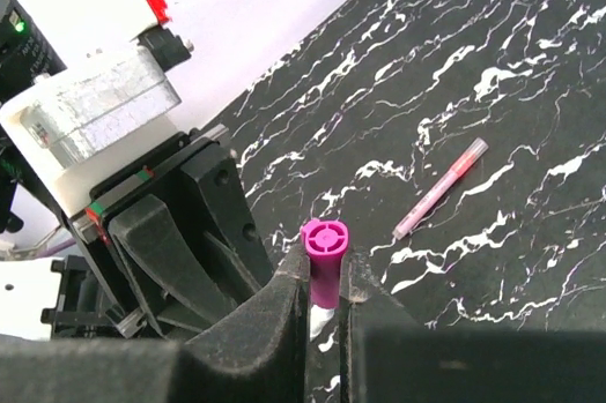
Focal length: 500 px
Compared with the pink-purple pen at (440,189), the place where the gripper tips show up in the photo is lower.
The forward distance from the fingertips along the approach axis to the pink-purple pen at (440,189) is 218 millimeters.
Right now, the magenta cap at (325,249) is 18 millimeters from the gripper tips.
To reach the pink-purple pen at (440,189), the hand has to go right.
